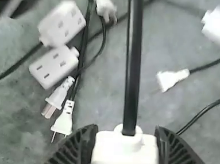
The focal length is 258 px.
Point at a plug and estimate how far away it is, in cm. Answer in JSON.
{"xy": [171, 79], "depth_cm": 32.6}
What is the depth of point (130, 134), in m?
0.118
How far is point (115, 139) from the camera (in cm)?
11.7
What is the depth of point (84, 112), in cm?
30.7
